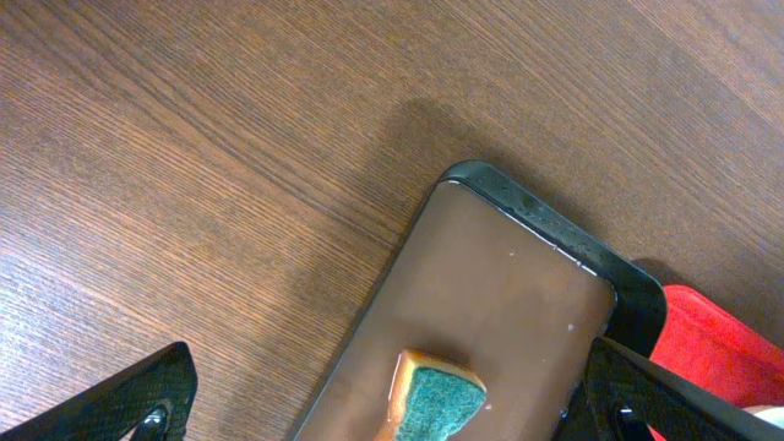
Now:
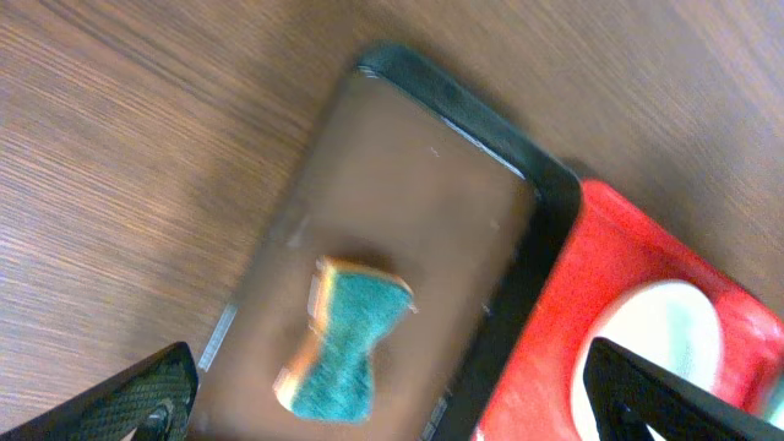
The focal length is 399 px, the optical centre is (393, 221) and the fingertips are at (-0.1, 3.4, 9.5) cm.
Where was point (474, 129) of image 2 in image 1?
[552, 235]
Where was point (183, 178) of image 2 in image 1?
[287, 271]
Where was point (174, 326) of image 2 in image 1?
[266, 405]
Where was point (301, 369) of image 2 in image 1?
out of view
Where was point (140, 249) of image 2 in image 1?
[245, 331]
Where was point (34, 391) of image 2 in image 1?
out of view
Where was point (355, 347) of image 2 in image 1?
out of view
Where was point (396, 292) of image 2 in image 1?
[471, 390]
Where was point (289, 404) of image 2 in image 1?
out of view
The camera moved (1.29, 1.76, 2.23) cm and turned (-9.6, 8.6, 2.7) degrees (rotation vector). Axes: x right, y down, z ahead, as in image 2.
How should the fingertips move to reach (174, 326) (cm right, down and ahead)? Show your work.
Match in image 1: (266, 405)
Lens distortion: small
With the camera's turn undone = (266, 405) rotated by (9.6, -8.6, -2.7) degrees = (214, 344)
Parallax in x = 214 - 174 = 40 px
Pixels from centre = 214 - 393 = -179 px
Depth = (focal length * move right - pixels from centre * move ahead) / parallax = (399 * 1.29 - (-179) * 2.23) / 40 = (514.71 - (-399.17)) / 40 = 913.88 / 40 = 22.8 cm
Right of the camera = (x - centre x) * depth / focal length = (174 - 393) * 22.8 / 399 = -12.5 cm
Down from the camera = (y - centre y) * depth / focal length = (326 - 221) * 22.8 / 399 = 6.0 cm
From the fingertips = (right, down, depth) - fingertips = (-12.5, 6.0, 22.8) - (-0.1, 3.4, 9.5) = (-12.4, 2.6, 13.3) cm
Between the fingers? no
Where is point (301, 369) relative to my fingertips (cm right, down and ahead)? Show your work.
Match in image 1: out of view, so can't triangulate
Depth by eye ≈ 24.1 cm
Right of the camera = (x - centre x) * depth / focal length = (301 - 393) * 24.1 / 399 = -5.6 cm
Down from the camera = (y - centre y) * depth / focal length = (369 - 221) * 24.1 / 399 = 8.9 cm
From the fingertips = (right, down, depth) - fingertips = (-5.6, 8.9, 24.1) - (-0.1, 3.4, 9.5) = (-5.5, 5.5, 14.6) cm
Between the fingers? no
